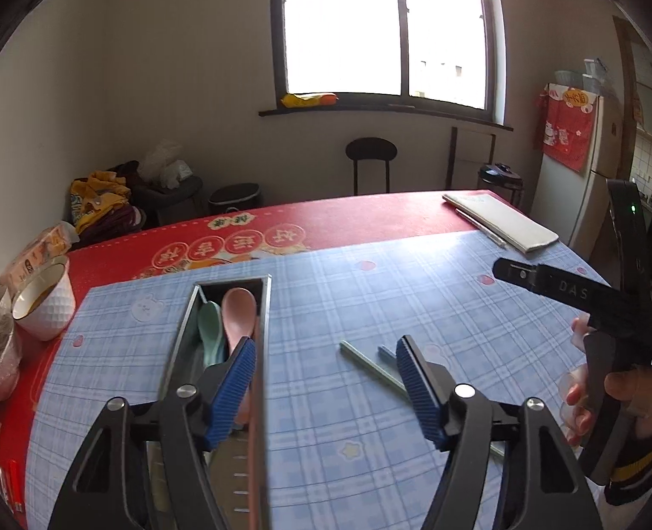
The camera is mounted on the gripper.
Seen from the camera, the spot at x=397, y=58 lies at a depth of 42.4 in.
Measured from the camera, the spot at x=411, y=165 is 51.5 in away.
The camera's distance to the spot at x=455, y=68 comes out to 45.0 in.
